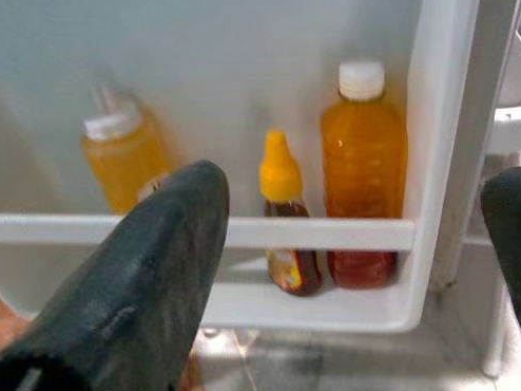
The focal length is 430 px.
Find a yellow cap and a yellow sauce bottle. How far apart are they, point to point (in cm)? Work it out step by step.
Yellow cap: at (280, 171), depth ~ 30.7 cm
Yellow sauce bottle: at (120, 142), depth ~ 30.3 cm
Gap in the image plane ~ 11.5 cm
Depth gap = 30.7 - 30.3 = 0.4 cm
Distance = sqrt(gap in the image plane**2 + depth gap**2) = sqrt(11.5**2 + 0.4**2) = 11.5 cm
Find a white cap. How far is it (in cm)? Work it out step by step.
Pixel: (362, 76)
Edges: (340, 80), (384, 80)
Span in pixels = 384 - 340 = 44 px
Real span ~ 2.9 cm
Distance = focal length * real span / span in pixels = 430 * 2.9 / 44 = 28.3 cm
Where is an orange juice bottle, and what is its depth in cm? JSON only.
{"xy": [364, 142], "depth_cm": 29.1}
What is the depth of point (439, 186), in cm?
26.3
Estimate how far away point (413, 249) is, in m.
0.300
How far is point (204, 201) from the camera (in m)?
0.084
